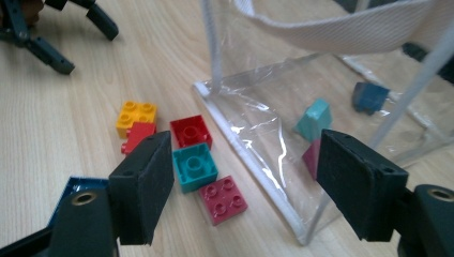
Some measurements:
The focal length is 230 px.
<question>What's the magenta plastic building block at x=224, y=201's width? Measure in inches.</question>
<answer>approx. 1.2 in</answer>
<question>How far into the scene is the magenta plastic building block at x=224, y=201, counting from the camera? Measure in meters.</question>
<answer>approx. 0.191 m</answer>
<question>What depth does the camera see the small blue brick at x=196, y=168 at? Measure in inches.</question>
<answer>approx. 7.5 in</answer>
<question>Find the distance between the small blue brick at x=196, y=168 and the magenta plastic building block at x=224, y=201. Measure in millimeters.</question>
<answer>approx. 35 mm</answer>
